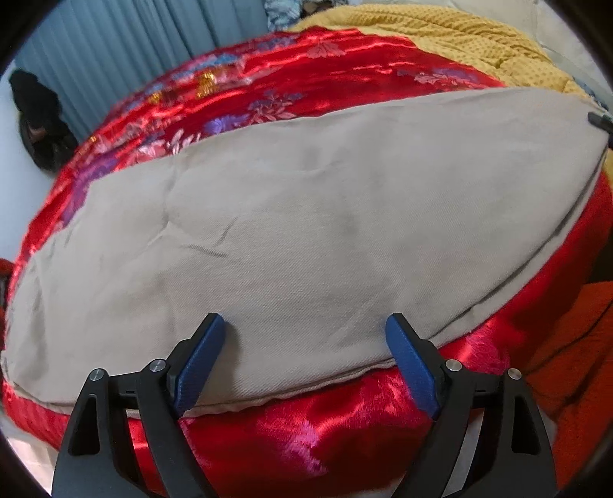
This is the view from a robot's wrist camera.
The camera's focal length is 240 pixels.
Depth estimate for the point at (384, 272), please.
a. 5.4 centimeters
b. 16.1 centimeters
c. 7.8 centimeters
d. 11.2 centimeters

d

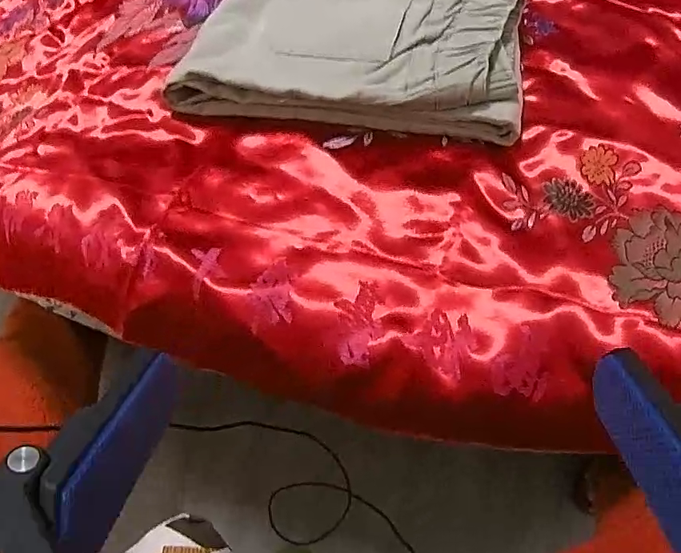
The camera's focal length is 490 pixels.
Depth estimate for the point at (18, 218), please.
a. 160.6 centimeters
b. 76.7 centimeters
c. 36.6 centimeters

c

